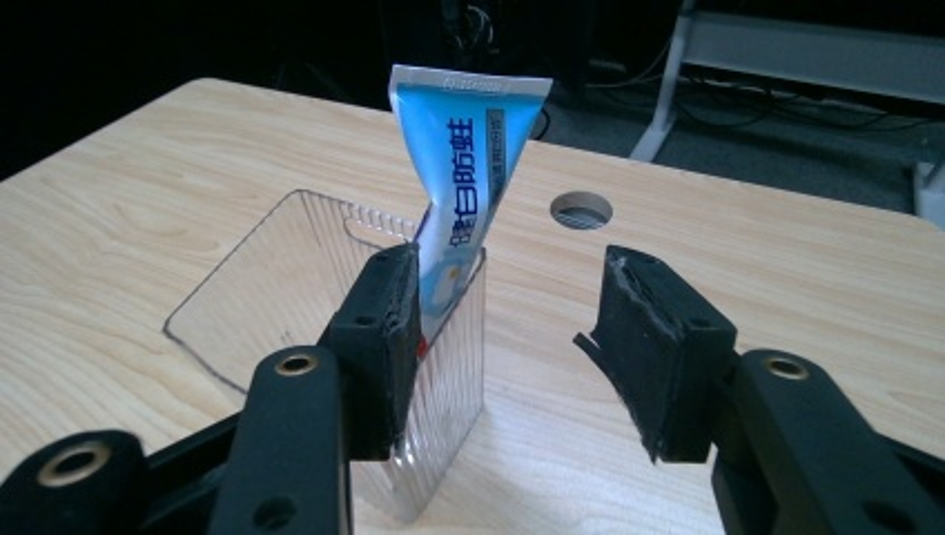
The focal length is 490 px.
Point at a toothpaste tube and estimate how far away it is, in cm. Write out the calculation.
Position in the image: (464, 112)
Edge pixels: (449, 311), (470, 75)
Apparent span = √((470 - 449)² + (311 - 75)²) = 237 px
Physical span ≈ 8.3 cm
Distance from the camera = focal length × physical span / apparent span = 490 × 8.3 / 237 = 17.2 cm
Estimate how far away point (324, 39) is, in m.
1.437
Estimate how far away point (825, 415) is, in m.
0.058
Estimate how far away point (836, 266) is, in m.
0.331
